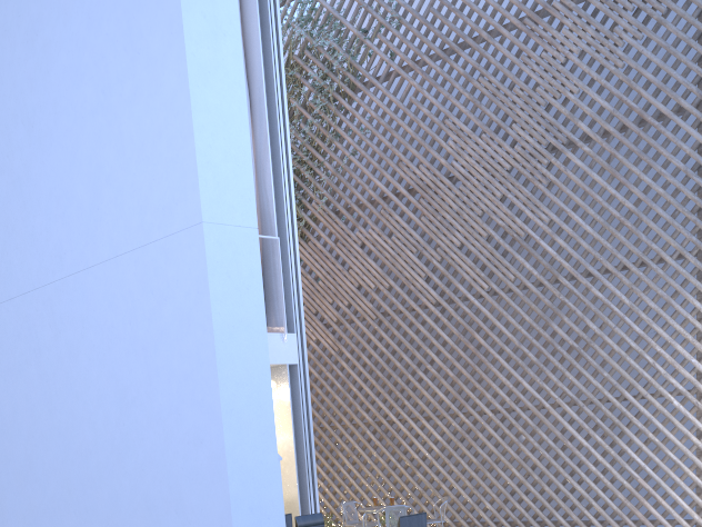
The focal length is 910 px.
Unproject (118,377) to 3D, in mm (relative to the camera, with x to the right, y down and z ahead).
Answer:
(-731, 331, 2946)

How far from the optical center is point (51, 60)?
3227mm

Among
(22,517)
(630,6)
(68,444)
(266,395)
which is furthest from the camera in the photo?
(630,6)

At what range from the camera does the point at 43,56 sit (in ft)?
10.7

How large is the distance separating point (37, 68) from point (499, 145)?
13.0 ft

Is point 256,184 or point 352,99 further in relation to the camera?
point 352,99

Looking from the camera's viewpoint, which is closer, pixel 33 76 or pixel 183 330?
pixel 183 330

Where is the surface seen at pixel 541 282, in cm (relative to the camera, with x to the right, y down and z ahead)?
(125, 14, 648)

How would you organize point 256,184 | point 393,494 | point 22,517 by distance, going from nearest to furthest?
point 22,517
point 256,184
point 393,494

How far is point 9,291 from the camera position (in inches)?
137

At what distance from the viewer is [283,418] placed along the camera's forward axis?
5.27m

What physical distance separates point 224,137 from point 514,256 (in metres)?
4.01

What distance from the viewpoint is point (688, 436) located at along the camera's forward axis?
5626mm

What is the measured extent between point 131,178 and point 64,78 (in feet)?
1.52

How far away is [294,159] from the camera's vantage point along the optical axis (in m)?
7.81

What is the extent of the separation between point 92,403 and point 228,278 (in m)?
0.75

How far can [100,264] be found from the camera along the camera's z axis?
302 cm

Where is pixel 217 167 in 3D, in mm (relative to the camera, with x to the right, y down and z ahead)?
(-361, -237, 2726)

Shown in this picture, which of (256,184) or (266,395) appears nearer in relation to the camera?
(266,395)

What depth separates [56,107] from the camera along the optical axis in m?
3.21

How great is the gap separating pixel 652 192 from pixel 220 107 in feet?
16.5

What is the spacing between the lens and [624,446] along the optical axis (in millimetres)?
5857

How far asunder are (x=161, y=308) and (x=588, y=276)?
4066mm
